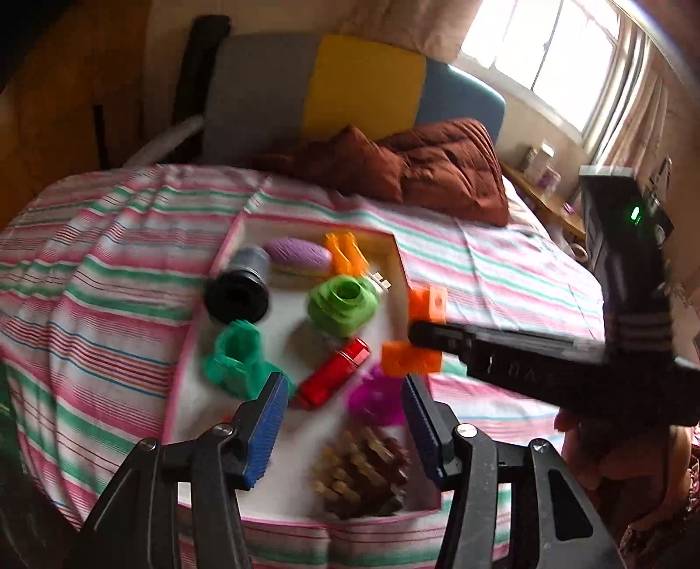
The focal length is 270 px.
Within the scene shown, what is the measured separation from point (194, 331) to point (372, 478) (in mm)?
169

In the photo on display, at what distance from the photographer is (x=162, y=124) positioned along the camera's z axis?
88.4 cm

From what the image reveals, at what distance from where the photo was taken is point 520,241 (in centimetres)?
50.4

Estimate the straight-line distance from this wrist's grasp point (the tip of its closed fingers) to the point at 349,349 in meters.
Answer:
0.08

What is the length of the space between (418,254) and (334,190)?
0.18 metres

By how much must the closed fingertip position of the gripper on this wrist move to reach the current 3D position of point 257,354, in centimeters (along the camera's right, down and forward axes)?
(-5.4, -0.4, 3.1)

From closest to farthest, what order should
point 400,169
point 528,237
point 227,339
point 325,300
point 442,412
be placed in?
point 442,412 → point 227,339 → point 325,300 → point 400,169 → point 528,237

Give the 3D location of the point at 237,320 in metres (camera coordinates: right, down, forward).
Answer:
(-0.095, 0.013, 0.227)

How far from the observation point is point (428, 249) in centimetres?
38.4

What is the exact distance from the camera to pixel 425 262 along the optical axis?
35.9 cm

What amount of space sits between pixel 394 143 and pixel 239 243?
53.3 cm

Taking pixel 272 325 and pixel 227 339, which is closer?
pixel 227 339

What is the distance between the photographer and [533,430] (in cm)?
22.5

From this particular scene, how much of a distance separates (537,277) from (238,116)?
102.8 cm

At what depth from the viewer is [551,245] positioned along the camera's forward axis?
22.13 inches

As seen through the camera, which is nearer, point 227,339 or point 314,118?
point 227,339

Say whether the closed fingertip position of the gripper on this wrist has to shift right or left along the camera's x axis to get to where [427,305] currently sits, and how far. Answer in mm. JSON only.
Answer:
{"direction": "right", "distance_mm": 54}

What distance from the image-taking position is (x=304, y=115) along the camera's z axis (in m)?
0.76

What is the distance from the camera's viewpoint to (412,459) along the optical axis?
185mm

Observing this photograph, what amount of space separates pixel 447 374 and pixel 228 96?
41.51 inches

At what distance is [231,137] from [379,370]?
993mm

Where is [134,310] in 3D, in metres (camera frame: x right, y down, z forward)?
(-0.218, 0.005, 0.218)

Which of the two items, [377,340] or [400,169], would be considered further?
[400,169]

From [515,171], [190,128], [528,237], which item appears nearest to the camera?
[528,237]

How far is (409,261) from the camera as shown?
350 mm

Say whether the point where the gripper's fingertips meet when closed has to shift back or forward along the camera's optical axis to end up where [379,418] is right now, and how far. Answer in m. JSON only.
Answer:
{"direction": "forward", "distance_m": 0.053}

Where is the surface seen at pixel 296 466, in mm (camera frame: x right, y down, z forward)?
(-34, 117, 169)
